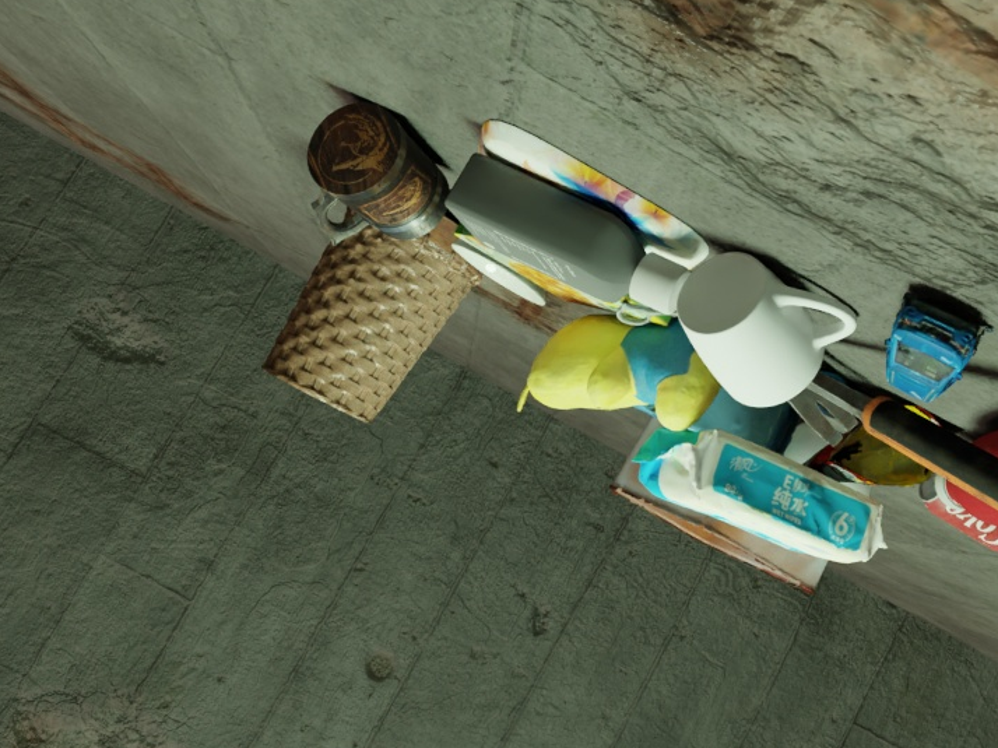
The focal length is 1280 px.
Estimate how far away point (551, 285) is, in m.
1.069
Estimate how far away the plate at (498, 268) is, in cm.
121.7
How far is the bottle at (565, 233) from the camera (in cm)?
91.7
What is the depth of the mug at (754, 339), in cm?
88.6
